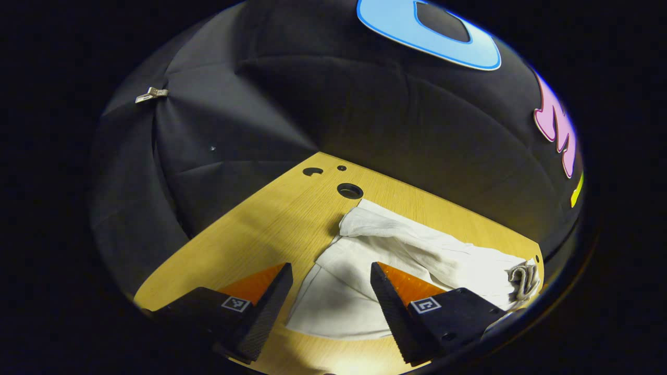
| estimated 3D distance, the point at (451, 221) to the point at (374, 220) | 245 mm |
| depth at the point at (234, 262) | 155 mm |
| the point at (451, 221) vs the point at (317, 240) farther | The point at (451, 221) |
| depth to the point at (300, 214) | 252 mm |
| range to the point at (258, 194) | 269 mm |
